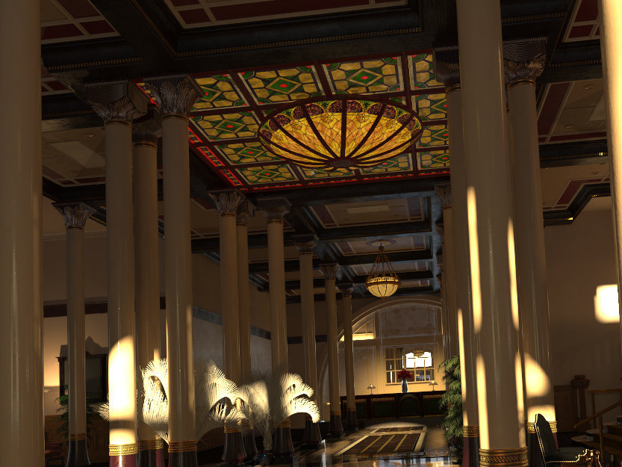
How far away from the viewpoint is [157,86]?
9.65m

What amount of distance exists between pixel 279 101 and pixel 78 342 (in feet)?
23.1

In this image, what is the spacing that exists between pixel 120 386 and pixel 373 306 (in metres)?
22.0

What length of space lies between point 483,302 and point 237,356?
9448 mm

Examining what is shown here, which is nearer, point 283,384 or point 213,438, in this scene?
point 283,384

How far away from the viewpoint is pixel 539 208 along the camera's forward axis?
835 centimetres

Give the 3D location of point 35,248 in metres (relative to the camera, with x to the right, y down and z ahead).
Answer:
(-2.30, 0.15, 5.81)

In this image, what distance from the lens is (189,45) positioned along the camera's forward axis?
9.22m

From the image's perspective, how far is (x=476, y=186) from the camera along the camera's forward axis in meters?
5.10

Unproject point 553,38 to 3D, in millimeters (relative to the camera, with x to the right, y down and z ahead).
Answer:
(3154, -2530, 8795)

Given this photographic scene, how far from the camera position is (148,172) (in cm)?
1046

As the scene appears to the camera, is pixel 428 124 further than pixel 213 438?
No

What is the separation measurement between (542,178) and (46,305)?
44.2ft

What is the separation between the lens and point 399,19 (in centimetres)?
873

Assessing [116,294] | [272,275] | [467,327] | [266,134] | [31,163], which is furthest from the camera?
[272,275]

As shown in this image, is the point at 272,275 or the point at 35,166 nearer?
the point at 35,166

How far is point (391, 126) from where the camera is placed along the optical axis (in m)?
11.4

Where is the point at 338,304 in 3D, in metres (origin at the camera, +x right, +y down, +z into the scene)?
(1.35, 3.34, 30.79)

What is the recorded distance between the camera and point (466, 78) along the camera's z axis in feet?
17.6

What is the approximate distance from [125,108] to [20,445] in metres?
5.63

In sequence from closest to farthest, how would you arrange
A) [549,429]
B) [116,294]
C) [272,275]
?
[549,429] < [116,294] < [272,275]

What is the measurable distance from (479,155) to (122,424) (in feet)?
20.0

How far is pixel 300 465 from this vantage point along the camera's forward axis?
42.8 feet
